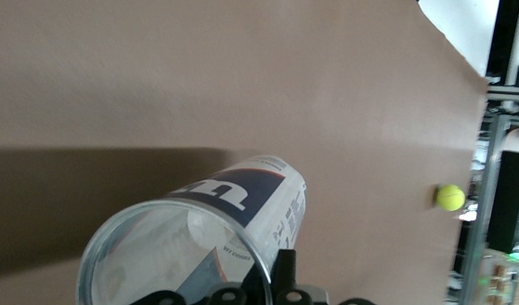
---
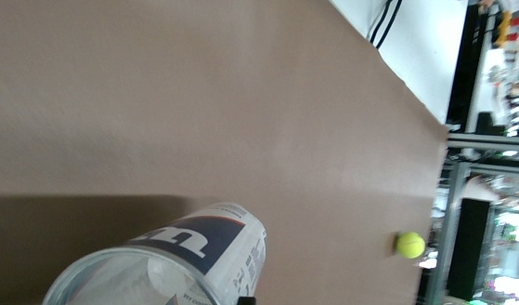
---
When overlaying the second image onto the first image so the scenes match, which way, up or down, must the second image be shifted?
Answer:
up
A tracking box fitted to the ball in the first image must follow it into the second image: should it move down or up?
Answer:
down
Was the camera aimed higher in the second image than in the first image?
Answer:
yes
